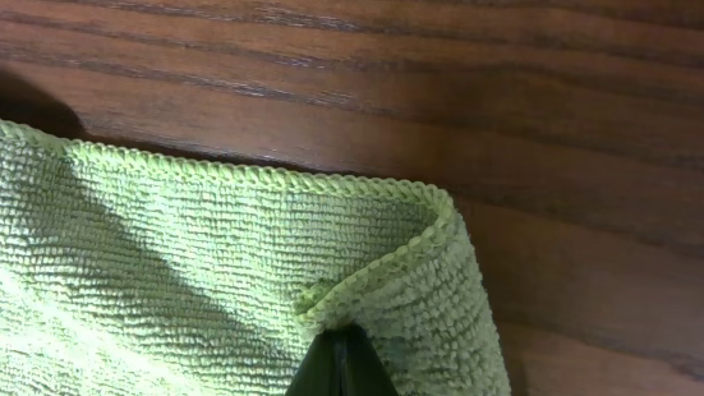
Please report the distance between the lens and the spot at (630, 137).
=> 8.2 centimeters
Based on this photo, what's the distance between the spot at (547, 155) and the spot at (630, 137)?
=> 1.5 centimeters
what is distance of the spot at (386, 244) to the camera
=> 9.1 centimeters
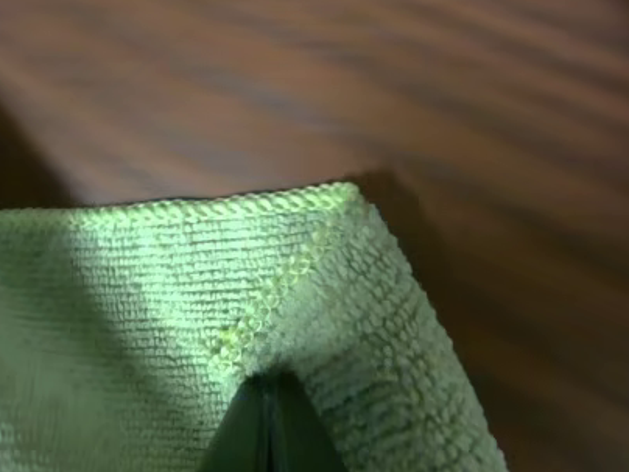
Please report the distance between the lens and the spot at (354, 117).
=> 9.4 centimeters
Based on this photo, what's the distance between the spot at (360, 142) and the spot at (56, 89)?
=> 6.4 centimeters
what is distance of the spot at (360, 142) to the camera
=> 9.5 centimeters
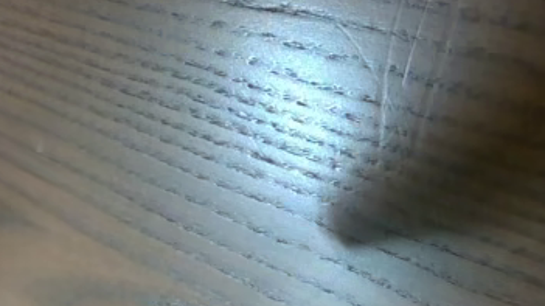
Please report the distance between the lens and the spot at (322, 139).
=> 9.5 centimeters
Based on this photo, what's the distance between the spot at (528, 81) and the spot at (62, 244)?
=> 13.2 centimeters
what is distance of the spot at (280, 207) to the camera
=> 10.7 centimeters
